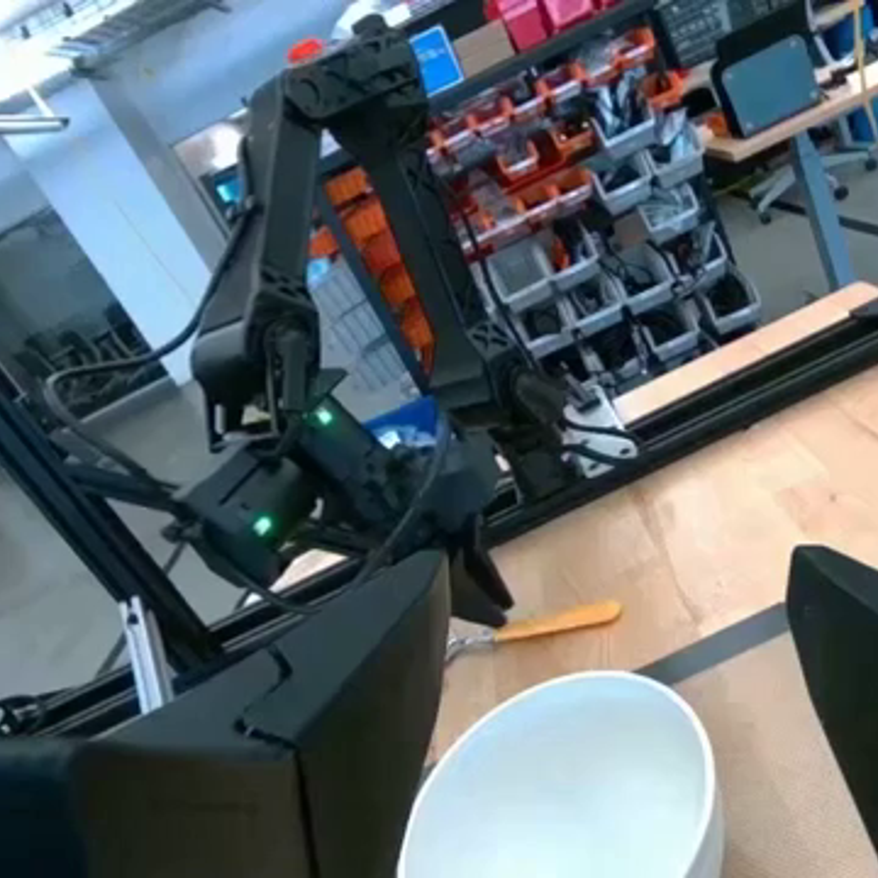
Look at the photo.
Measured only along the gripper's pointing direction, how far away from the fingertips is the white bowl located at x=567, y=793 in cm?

22.5

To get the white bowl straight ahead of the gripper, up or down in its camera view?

down

